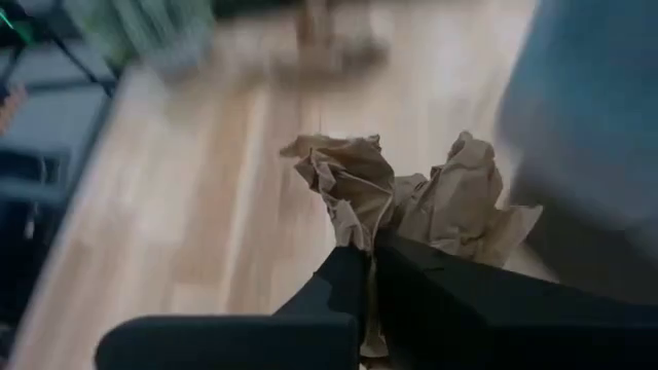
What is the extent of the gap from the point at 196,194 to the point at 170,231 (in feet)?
0.14

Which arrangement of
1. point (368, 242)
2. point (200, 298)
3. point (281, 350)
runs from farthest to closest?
point (200, 298) → point (368, 242) → point (281, 350)

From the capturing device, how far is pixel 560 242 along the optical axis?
239 mm

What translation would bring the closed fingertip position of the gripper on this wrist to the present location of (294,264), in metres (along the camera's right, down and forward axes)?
(-0.040, 0.046, 0.167)

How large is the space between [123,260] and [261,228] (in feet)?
0.44

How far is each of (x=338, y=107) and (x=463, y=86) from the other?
123 millimetres

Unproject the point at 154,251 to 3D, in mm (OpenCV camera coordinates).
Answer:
(-162, 59, 306)

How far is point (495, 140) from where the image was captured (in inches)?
11.48

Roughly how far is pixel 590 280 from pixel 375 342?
22.1cm

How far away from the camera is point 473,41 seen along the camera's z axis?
1.136ft

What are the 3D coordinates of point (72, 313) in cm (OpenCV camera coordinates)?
(-22.9, 11.2, 29.3)

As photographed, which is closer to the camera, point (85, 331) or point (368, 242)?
point (368, 242)

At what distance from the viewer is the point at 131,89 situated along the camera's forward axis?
1.365 feet

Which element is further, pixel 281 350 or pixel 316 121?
pixel 316 121

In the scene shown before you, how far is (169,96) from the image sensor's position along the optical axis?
397 millimetres

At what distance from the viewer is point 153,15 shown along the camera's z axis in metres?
0.32

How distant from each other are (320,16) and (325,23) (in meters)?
0.01

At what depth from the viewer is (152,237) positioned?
313mm

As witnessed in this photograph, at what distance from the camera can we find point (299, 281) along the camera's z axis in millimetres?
269

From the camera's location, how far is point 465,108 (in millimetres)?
312

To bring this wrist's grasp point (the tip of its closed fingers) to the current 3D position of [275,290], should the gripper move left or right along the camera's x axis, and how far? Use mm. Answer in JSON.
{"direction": "left", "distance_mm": 55}

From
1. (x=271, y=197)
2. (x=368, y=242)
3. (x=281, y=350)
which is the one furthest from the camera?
(x=271, y=197)

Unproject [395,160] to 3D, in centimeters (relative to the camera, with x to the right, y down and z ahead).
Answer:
(5.9, -2.4, 30.1)

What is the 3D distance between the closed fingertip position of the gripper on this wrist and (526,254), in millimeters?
193

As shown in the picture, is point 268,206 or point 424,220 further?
point 268,206

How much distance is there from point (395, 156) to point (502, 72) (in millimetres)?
139

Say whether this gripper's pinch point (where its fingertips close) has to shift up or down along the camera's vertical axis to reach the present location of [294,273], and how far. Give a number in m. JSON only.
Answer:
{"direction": "down", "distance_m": 0.052}
